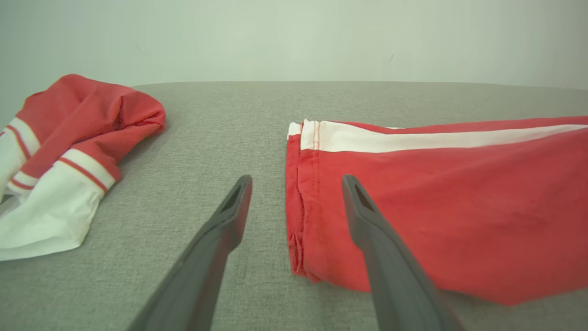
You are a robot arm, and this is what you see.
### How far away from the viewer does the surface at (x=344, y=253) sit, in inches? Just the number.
5.4

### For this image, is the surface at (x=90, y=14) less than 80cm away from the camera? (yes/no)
Yes.

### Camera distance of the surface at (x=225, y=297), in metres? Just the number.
0.136

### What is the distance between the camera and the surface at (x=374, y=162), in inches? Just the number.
7.7

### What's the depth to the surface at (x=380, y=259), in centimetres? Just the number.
7.0

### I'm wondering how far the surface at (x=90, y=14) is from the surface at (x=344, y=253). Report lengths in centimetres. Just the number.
69.8

